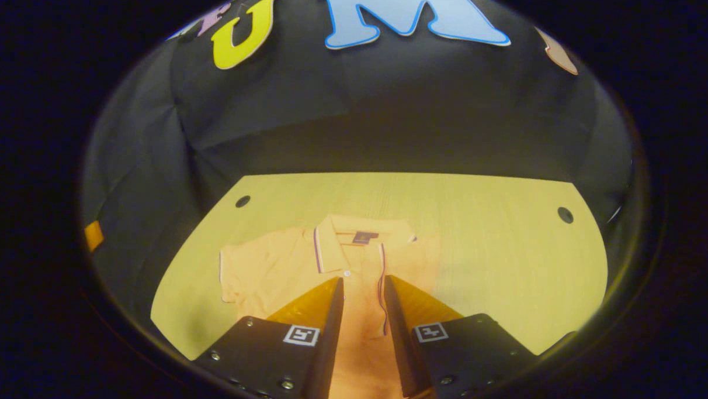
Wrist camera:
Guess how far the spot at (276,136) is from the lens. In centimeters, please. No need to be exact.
It's roughly 48cm from the lens.
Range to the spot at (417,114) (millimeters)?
Maybe 348mm.
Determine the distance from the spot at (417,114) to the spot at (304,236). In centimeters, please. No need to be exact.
About 37cm apart.
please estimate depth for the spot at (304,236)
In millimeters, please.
Estimated at 351mm.
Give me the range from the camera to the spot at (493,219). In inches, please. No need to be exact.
12in, roughly.
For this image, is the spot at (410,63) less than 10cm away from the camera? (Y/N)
N.
